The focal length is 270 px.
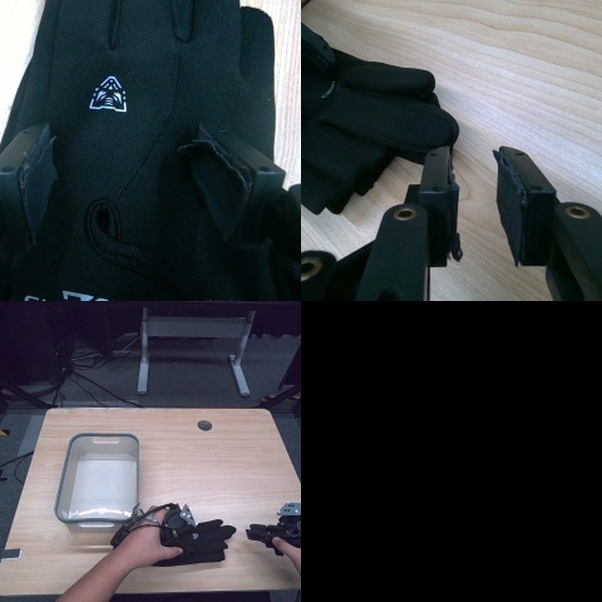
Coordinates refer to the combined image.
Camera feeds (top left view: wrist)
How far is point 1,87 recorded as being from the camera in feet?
0.364

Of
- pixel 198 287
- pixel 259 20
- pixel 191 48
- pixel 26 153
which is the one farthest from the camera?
pixel 259 20

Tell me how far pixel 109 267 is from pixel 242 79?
94 millimetres

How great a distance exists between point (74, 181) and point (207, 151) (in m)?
0.047

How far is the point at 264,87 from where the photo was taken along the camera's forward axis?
130 millimetres

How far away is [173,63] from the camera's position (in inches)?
4.50

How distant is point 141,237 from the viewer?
0.094 m

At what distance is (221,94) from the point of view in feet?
0.386

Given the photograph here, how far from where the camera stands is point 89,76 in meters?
0.104

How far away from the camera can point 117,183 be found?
3.77 inches

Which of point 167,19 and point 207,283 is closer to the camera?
point 207,283

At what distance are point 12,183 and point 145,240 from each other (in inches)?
1.96

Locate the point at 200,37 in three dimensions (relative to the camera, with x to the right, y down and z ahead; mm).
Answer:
(21, -49, 123)

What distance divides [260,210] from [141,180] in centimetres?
3.9

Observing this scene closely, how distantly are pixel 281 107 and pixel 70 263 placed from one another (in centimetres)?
12.7

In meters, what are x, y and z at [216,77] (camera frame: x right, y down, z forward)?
(0.027, -0.031, 0.119)

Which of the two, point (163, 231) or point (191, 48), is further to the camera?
point (191, 48)

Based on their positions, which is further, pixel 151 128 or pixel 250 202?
pixel 151 128

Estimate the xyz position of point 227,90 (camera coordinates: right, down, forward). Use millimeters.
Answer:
(31, -25, 119)

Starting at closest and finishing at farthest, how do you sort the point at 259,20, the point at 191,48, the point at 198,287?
the point at 198,287 → the point at 191,48 → the point at 259,20

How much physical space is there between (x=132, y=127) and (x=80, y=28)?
4.9cm

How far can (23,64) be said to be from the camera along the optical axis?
117 millimetres

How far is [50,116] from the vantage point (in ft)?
0.323
